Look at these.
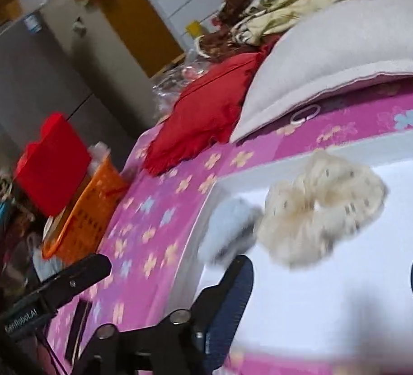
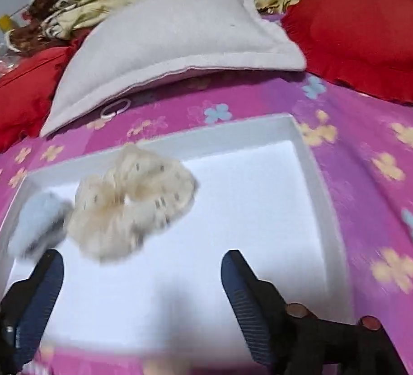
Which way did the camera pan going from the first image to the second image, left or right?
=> right
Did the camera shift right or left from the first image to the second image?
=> right
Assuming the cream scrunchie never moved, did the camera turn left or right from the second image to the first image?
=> left
